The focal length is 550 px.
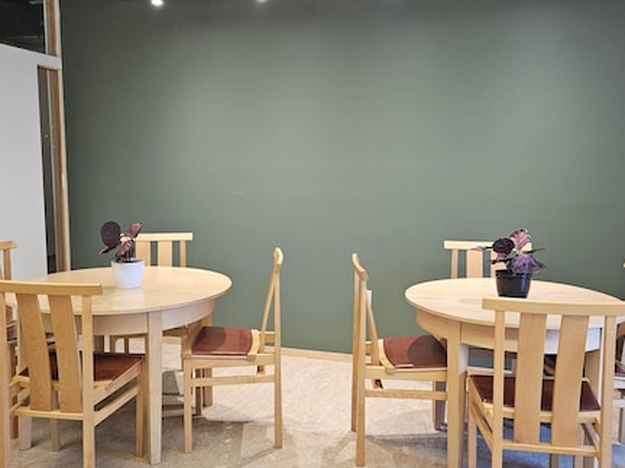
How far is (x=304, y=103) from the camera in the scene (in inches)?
152

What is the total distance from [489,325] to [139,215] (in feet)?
9.93

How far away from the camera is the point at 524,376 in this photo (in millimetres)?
1923

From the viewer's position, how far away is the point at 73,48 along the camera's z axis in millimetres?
4342

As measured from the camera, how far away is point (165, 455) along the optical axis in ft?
8.62

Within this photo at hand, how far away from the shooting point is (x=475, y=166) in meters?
3.55

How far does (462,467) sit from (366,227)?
1748 mm

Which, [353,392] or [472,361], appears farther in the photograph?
[472,361]

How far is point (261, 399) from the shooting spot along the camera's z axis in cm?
327

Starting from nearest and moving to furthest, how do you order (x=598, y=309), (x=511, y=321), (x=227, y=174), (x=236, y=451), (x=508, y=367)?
(x=598, y=309) → (x=511, y=321) → (x=236, y=451) → (x=508, y=367) → (x=227, y=174)

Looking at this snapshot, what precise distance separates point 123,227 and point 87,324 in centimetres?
242

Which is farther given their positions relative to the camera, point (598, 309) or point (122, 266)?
point (122, 266)

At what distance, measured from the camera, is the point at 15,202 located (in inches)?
155

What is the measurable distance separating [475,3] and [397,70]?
63cm

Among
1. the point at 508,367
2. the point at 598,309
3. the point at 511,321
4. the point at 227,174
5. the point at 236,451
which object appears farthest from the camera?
the point at 227,174

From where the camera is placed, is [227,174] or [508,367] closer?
[508,367]

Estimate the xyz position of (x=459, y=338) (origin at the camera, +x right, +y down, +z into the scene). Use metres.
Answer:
(0.64, 0.45, 2.37)

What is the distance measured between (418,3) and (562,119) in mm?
1180

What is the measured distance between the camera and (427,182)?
365 centimetres

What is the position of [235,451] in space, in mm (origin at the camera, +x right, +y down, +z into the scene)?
(-374, 1051, 2670)

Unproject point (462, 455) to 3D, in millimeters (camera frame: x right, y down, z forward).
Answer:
(670, 992, 2466)

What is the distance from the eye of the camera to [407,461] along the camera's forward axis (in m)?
2.58

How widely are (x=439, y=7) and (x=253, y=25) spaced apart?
4.29 feet
